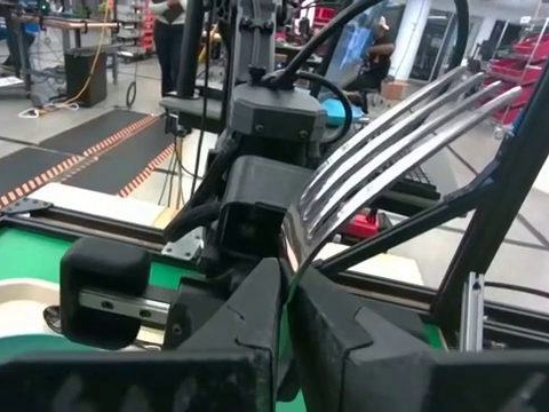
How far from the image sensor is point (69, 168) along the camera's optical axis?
8.823 feet

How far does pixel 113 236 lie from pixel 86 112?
3.884m

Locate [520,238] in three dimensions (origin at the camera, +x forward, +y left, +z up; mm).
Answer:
(2988, -1909, -255)

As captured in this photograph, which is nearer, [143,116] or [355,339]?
[355,339]

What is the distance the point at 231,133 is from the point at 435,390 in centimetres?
22.3

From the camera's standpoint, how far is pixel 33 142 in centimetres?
300.7

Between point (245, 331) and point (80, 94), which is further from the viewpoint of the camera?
point (80, 94)

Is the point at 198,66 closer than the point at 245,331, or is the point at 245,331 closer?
the point at 245,331

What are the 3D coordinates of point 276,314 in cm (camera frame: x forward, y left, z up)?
(7.4, 0.0, -2.2)

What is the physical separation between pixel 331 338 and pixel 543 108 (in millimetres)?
485

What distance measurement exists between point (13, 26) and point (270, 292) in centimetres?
501.1

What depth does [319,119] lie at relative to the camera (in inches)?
9.56

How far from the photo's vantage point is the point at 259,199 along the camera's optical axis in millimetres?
188

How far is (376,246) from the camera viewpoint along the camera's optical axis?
538 millimetres

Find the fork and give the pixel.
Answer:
(396,131)

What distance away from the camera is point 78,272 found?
186 millimetres

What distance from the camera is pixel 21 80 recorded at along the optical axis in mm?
3998

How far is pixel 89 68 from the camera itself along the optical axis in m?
4.031
